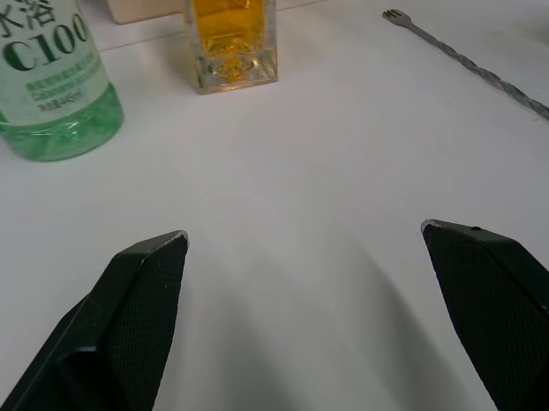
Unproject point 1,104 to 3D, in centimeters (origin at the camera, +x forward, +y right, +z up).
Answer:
(15.6, -12.5, 4.6)

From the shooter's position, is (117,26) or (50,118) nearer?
(50,118)

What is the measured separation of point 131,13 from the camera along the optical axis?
286 mm

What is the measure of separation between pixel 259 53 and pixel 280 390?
0.185m

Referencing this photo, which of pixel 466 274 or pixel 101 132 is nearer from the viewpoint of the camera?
pixel 466 274

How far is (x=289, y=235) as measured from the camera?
151mm

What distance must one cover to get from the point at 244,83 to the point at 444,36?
0.169 meters

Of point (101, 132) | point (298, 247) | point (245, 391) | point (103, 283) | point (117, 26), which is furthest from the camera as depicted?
point (117, 26)

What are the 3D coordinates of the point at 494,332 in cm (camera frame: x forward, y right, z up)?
(7.1, 4.5, -2.6)

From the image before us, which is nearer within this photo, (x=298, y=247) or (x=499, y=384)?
(x=499, y=384)

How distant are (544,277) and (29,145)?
0.686 ft

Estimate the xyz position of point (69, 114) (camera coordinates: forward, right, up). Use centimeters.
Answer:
(17.4, -10.4, 4.6)

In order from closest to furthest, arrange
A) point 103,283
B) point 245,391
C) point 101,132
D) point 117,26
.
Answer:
point 103,283 → point 245,391 → point 101,132 → point 117,26

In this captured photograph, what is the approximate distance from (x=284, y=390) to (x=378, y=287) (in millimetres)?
50

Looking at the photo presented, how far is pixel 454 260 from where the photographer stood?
8.6 cm

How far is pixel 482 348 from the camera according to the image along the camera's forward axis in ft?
0.245

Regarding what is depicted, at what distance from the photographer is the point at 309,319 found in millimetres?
125

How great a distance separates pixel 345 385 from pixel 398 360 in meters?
0.020

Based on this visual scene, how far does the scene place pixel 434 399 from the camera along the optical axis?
10.3 centimetres

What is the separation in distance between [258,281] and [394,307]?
0.052 m

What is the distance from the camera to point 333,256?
0.142 metres

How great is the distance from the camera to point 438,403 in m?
0.102

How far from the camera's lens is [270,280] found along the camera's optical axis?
0.448 feet
